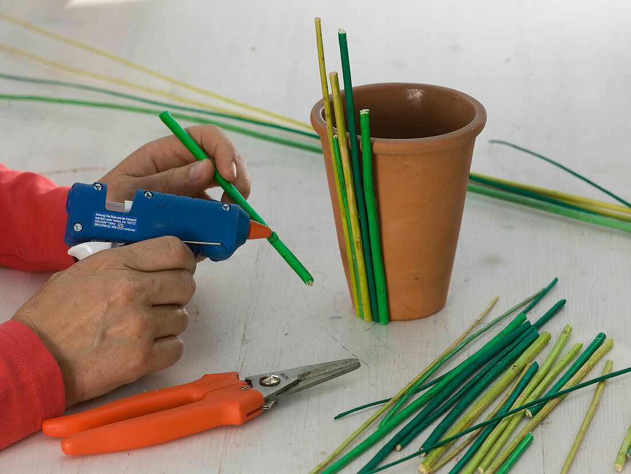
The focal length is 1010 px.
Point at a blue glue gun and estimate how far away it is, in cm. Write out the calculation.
Position in the image: (155, 222)
Endpoints: (67, 216), (270, 229)
Size in pixels = √((270 − 67)² + (229 − 216)²) = 203 px
True size ≈ 12.6 cm
Distance from the camera = focal length × true size ÷ size in pixels = 1010 × 12.6 ÷ 203 = 62.7 cm
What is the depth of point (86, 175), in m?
0.886
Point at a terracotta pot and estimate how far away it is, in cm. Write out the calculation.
Position in the image: (413, 185)
Endpoints: (411, 84), (417, 317)
Size in pixels = √((417 − 411)² + (317 − 84)²) = 233 px
True size ≈ 15.1 cm
Distance from the camera = focal length × true size ÷ size in pixels = 1010 × 15.1 ÷ 233 = 65.5 cm
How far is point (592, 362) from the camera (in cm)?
63.1
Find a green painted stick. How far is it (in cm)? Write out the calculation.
Position in the image: (336, 173)
Endpoints: (316, 16), (359, 314)
Size in pixels = √((359 − 316)² + (314 − 16)²) = 301 px
True size ≈ 19.2 cm
Distance from the camera = focal length × true size ÷ size in pixels = 1010 × 19.2 ÷ 301 = 64.4 cm
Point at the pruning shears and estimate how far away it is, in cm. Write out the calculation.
Position in the image: (185, 409)
Endpoints: (46, 434), (357, 366)
Size in pixels = √((357 − 46)² + (434 − 366)²) = 318 px
True size ≈ 18.5 cm
Distance from the camera = focal length × true size ÷ size in pixels = 1010 × 18.5 ÷ 318 = 58.8 cm
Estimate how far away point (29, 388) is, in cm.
58.6
